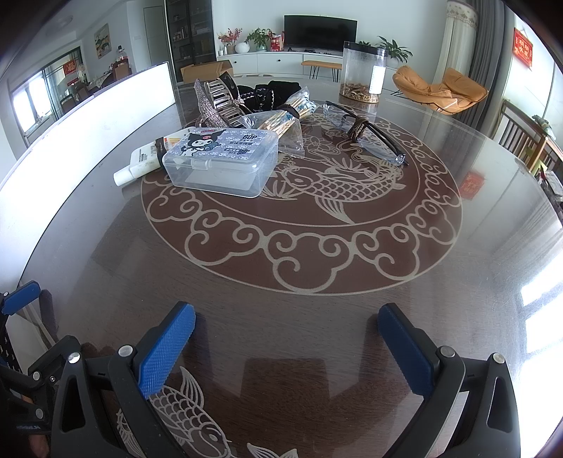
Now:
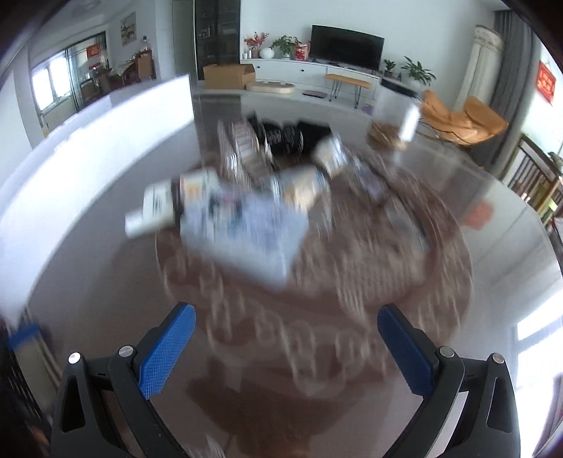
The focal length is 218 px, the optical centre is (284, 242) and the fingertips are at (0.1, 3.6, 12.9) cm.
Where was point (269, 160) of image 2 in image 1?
[242, 105]
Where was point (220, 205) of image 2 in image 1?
[198, 138]
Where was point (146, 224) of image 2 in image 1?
[133, 171]
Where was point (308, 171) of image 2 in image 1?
[278, 111]
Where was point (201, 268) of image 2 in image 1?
[182, 196]
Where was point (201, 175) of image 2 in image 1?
[182, 131]
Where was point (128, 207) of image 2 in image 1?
[116, 170]
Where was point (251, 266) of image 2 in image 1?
[227, 182]
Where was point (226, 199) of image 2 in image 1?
[203, 135]
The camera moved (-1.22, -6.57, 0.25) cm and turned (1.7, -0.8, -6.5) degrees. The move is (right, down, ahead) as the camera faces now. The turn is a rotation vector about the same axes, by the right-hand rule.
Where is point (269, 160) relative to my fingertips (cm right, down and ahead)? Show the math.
In image 1: (242, 105)
Lens distortion: too large to triangulate
Depth ≈ 21.3 cm
Right of the camera ≈ -1.6 cm
Down from the camera ≈ -8.4 cm
From the fingertips = (right, down, depth) - fingertips = (-1.6, -8.4, 21.3) - (0.1, 3.6, 12.9) = (-1.7, -12.0, 8.4) cm
Is that point where the fingertips would close? no
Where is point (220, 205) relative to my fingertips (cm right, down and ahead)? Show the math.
In image 1: (198, 138)
Lens distortion: too large to triangulate
Depth ≈ 16.7 cm
Right of the camera ≈ -5.1 cm
Down from the camera ≈ -2.9 cm
From the fingertips = (right, down, depth) - fingertips = (-5.1, -2.9, 16.7) - (0.1, 3.6, 12.9) = (-5.2, -6.5, 3.8) cm
Is that point where the fingertips would close? no
